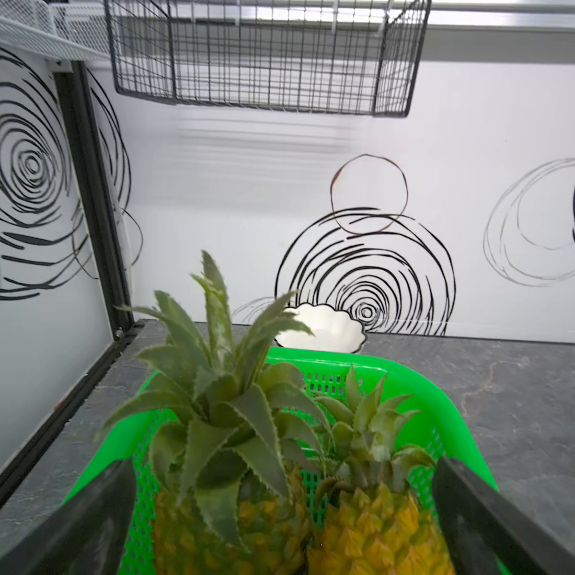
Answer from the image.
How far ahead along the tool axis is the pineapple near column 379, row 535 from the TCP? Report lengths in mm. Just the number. 39
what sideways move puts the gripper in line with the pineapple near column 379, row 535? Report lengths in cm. 5.4 to the right
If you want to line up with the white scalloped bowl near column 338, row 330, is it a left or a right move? right
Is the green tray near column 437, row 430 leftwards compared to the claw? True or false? False
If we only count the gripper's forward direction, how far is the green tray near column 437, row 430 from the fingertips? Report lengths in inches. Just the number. 5.0
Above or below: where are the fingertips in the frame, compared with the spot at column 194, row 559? Above
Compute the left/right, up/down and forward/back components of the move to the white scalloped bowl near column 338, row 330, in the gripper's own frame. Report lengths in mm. 89 to the right, then 194 down, then 365 forward
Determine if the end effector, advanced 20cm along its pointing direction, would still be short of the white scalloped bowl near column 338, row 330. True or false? True
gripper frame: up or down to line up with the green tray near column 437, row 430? down
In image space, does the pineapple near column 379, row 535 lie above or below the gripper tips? Below
